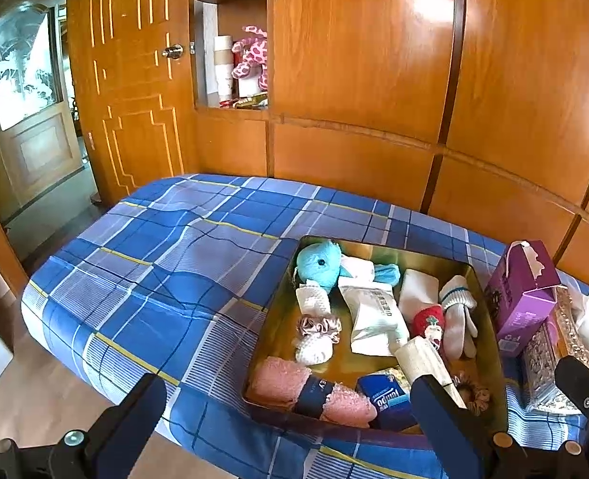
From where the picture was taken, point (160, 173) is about 136 centimetres away.
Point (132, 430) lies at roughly 7 centimetres from the camera.
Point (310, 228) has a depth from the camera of 54 centimetres.
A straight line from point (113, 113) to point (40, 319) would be 129 centimetres long.
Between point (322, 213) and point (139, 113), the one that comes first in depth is point (322, 213).
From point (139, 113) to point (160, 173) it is 34 centimetres.
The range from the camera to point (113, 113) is 123 centimetres.
